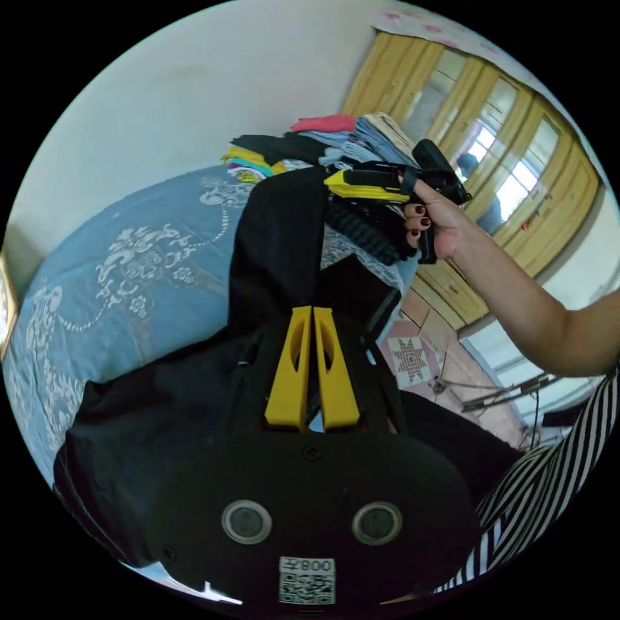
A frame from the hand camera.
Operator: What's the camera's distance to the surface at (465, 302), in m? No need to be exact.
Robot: 1.55
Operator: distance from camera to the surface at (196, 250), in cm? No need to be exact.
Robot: 45
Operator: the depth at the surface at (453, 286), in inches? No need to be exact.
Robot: 61
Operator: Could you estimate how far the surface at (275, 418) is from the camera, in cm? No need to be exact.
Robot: 6
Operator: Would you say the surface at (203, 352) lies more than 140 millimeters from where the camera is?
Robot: yes
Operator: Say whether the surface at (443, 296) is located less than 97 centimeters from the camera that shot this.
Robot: no
